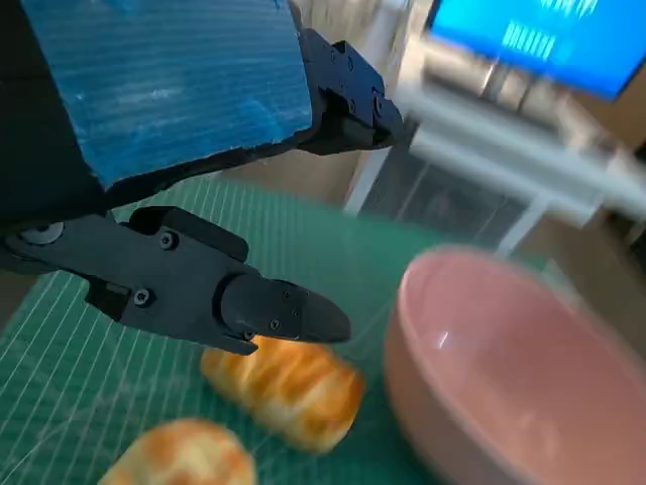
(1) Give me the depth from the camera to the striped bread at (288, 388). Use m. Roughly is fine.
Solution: About 0.24m
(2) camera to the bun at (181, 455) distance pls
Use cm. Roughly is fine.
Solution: About 18cm
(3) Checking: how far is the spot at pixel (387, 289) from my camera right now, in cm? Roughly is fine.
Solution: About 41cm
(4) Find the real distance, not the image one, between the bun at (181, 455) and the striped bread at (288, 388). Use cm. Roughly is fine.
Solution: About 7cm
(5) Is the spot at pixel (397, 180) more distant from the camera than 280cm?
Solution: No
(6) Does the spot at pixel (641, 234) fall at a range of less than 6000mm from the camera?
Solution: Yes
